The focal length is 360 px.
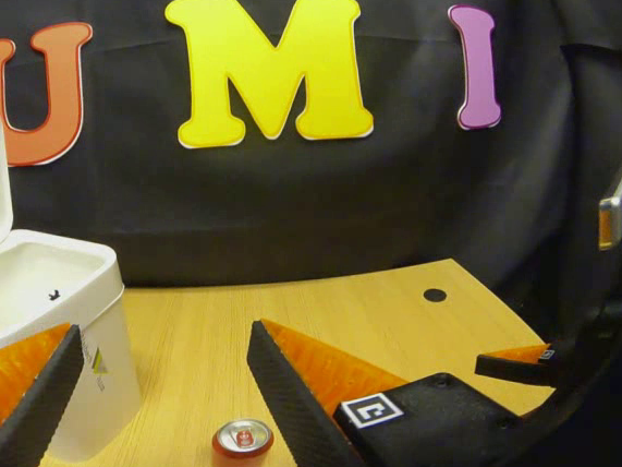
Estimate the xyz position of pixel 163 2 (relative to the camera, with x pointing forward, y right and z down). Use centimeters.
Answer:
(42.6, -20.9, -44.0)

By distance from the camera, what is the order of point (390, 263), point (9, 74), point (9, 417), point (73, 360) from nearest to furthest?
point (9, 417) → point (73, 360) → point (9, 74) → point (390, 263)

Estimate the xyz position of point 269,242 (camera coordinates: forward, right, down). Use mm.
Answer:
(659, -78, 20)

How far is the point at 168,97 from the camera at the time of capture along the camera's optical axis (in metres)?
0.484

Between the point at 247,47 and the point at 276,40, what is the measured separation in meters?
0.052

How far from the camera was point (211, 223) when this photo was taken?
592mm

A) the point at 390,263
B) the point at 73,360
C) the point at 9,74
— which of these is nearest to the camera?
the point at 73,360

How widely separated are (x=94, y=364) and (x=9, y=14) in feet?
2.297

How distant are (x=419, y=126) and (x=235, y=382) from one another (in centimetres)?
58.3

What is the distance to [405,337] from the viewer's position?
59.7 cm

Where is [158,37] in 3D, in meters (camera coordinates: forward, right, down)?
(0.445, -0.224, -0.365)

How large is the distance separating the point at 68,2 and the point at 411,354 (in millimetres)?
927

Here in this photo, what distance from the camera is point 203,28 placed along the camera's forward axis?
0.458 metres

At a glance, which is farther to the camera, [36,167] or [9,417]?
[36,167]

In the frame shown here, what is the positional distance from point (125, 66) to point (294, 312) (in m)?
0.591

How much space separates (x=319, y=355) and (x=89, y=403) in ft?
0.986

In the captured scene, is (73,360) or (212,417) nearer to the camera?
(73,360)

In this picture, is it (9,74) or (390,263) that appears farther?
(390,263)

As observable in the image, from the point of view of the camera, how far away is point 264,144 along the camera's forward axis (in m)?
0.555

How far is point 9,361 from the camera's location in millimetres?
80

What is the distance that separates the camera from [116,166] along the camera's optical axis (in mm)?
502

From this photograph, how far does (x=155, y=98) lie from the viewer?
1.571 feet

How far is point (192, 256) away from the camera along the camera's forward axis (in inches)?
24.83
